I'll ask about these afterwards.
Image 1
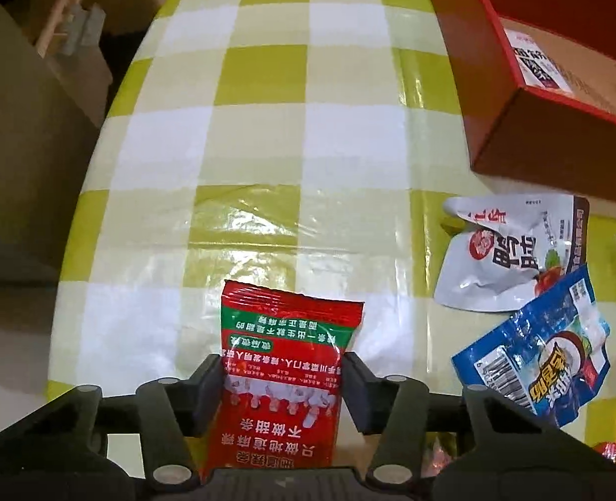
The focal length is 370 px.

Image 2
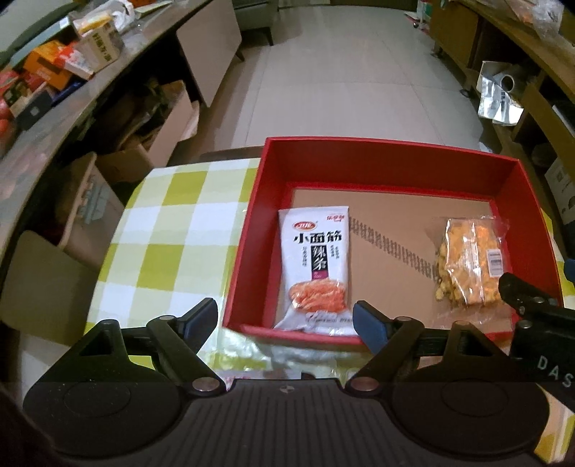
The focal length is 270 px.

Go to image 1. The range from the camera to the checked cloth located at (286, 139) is 0.198 metres.
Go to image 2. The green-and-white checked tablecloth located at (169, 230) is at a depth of 0.302 metres.
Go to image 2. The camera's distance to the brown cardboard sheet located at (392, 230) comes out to 0.260 metres.
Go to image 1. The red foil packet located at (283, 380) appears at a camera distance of 0.145 metres.
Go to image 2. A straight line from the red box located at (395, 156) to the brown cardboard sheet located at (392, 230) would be 0.075 metres long.
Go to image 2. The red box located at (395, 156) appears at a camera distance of 0.243 metres.
